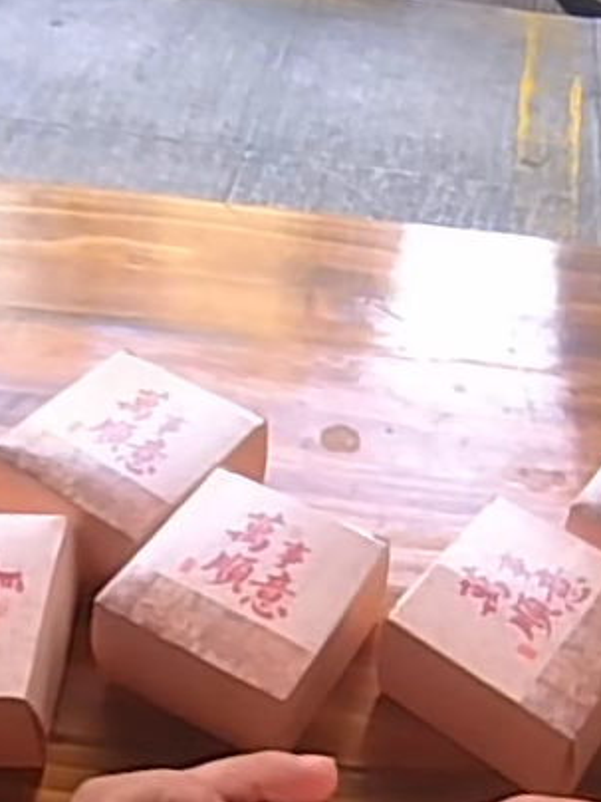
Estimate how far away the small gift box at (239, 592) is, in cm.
46.6
